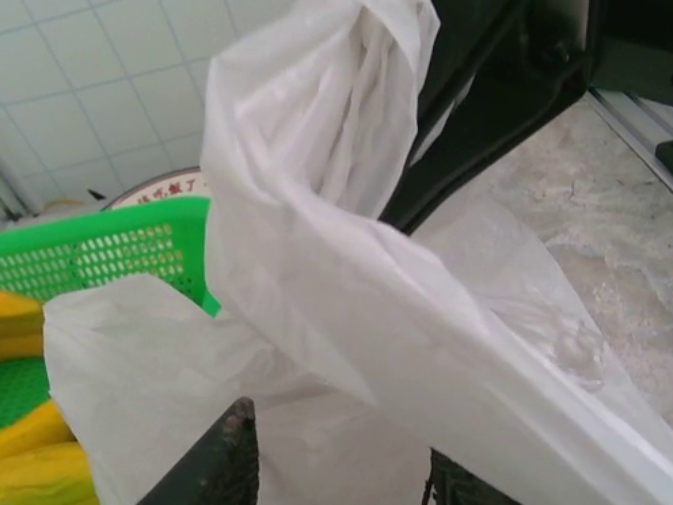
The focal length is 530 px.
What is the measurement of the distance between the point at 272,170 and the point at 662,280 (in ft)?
1.30

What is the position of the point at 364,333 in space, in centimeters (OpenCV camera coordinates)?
(0.3, 1.0, 6.7)

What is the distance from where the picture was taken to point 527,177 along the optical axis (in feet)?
1.64

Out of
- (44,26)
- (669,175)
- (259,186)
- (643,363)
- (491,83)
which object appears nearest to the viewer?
(259,186)

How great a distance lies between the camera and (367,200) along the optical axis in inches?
3.18

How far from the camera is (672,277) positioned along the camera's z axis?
14.84 inches

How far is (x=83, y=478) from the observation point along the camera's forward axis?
0.31m

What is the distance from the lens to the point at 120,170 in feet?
2.33

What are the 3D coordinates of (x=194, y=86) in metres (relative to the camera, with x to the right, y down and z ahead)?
(-0.173, -0.202, 0.643)

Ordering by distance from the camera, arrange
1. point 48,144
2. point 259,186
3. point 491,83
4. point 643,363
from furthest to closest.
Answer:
point 48,144 > point 643,363 > point 491,83 > point 259,186

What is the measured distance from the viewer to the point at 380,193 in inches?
3.17

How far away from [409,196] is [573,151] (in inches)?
18.68

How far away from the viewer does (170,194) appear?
1.974 ft

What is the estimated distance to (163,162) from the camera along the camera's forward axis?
707mm

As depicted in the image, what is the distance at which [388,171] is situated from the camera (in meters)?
0.08

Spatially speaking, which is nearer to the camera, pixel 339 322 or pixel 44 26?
pixel 339 322

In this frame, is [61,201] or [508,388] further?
[61,201]

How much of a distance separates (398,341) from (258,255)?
0.068ft

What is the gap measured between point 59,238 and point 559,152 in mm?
460

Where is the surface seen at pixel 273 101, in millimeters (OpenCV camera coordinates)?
(-8, -19, 66)

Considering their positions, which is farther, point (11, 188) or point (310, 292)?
point (11, 188)

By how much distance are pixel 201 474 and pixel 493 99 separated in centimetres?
9.2

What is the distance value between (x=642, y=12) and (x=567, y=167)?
0.42 m
